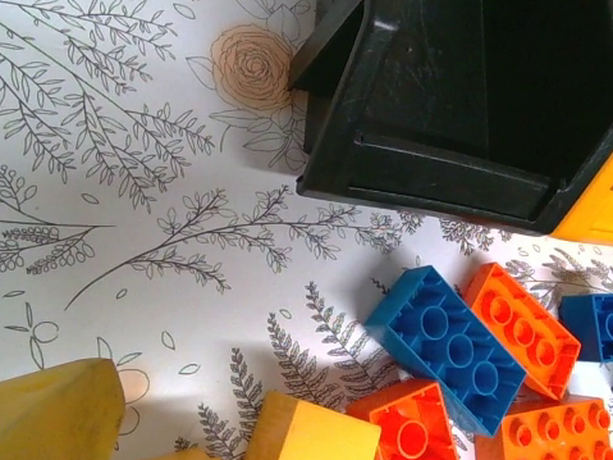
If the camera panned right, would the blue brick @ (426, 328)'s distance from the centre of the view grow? no
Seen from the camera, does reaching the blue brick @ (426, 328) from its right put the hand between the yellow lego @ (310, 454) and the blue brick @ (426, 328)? no
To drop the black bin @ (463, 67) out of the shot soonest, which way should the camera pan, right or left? left
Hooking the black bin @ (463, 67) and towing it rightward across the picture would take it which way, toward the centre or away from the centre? away from the centre
